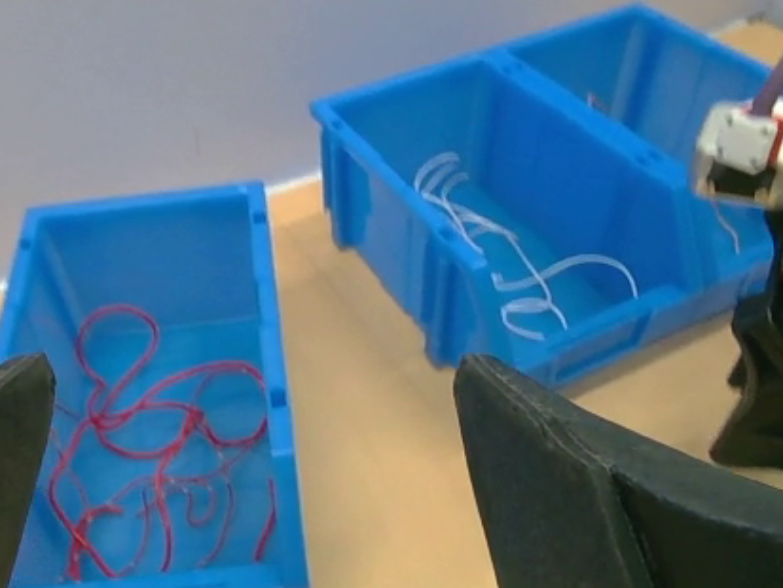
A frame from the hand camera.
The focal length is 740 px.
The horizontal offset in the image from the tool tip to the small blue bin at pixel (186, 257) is 5.6 centimetres left.
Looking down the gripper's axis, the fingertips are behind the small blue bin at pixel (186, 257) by 24.1 centimetres.
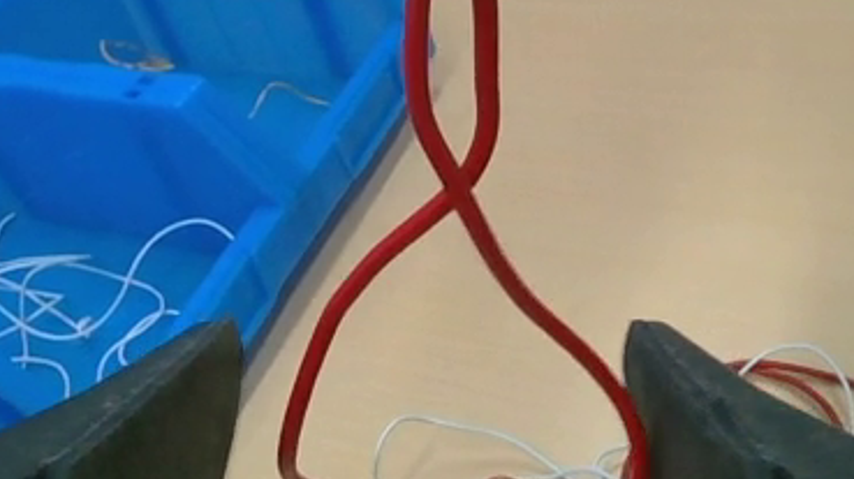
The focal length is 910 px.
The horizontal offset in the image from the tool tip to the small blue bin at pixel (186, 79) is 12.2 centimetres left.
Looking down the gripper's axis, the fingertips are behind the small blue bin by 23.6 centimetres.
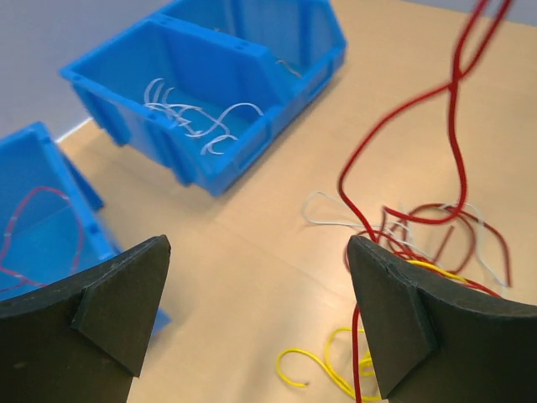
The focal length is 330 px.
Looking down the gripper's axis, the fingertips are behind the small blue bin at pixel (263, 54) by 29.5 centimetres.
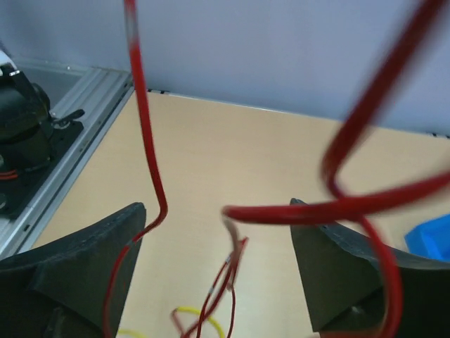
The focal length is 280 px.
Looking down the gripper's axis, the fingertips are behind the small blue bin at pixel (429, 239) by 6.7 centimetres.
